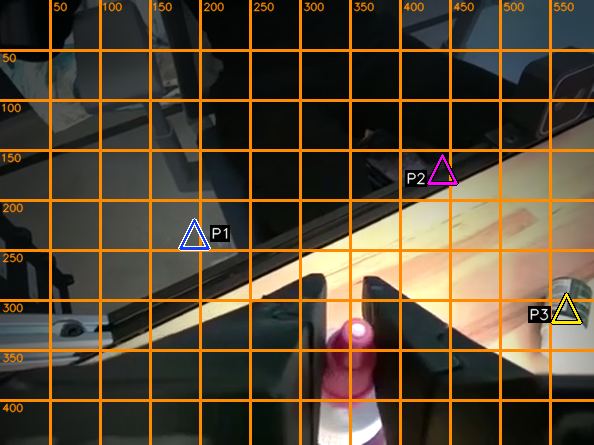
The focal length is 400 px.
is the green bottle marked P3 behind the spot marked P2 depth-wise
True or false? False.
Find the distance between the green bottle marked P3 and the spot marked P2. Roughly 12cm.
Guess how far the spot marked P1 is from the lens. Roughly 121cm.
